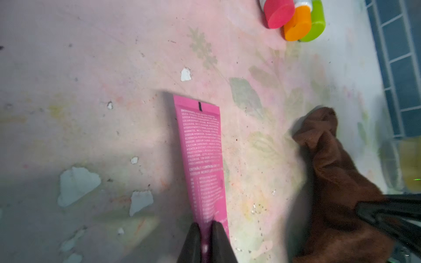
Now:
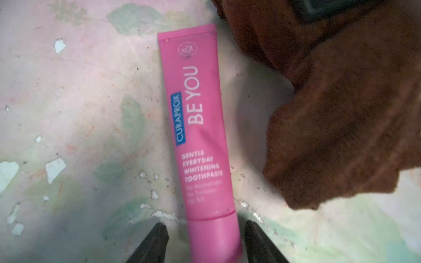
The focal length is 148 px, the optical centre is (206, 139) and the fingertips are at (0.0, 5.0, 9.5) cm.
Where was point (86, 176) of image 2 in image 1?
[168, 220]
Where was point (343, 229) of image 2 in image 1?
out of view
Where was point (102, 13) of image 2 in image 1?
[227, 73]
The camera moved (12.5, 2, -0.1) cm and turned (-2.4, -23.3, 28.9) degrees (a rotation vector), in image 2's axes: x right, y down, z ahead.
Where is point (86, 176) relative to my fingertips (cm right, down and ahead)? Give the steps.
Same point in image 1: (168, 220)
Lens distortion: small
Without the rotation = (168, 220) rotated by (2.4, 23.3, -28.9) degrees = (270, 208)
Shift in x = 270 - 86 = 184 px
Pixels from centre = 270 - 206 = 64 px
Depth = (focal length * move right - pixels from centre * move ahead) / shift = (148 * 12.5 - 64 * (-0.1)) / 184 = (1850 - (-6.4)) / 184 = 1856.4 / 184 = 10.1 cm
Right of the camera: about -8.2 cm
Down from the camera: about 2.3 cm
Offset = (right, down, depth) - fingertips = (-8.2, 2.3, 10.1) - (0.0, 5.0, 9.5) = (-8.2, -2.7, 0.6) cm
Would the fingertips close on that exact spot? no
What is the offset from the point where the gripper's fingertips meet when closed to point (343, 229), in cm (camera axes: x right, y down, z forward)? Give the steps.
Same point in image 1: out of view, so can't triangulate
Depth: about 9.7 cm
Right of the camera: about 9.1 cm
Down from the camera: about 5.5 cm
Offset = (right, down, depth) - fingertips = (9.1, 5.5, 9.7) - (0.0, 5.0, 9.5) = (9.1, 0.5, 0.2) cm
Would the fingertips close on that exact spot? no
